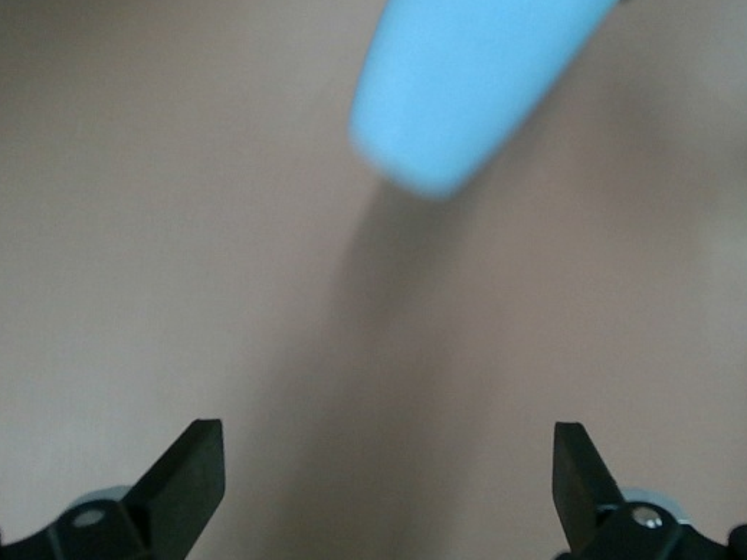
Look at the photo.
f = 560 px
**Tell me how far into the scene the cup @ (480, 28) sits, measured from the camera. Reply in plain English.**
0.220 meters from the camera.

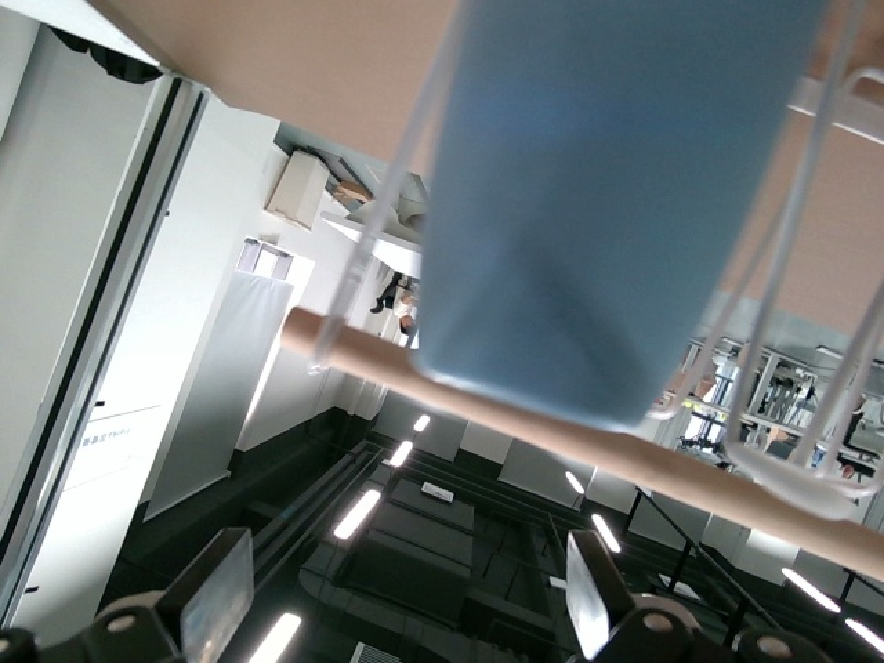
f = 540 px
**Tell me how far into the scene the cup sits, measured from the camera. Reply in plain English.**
0.107 meters from the camera.

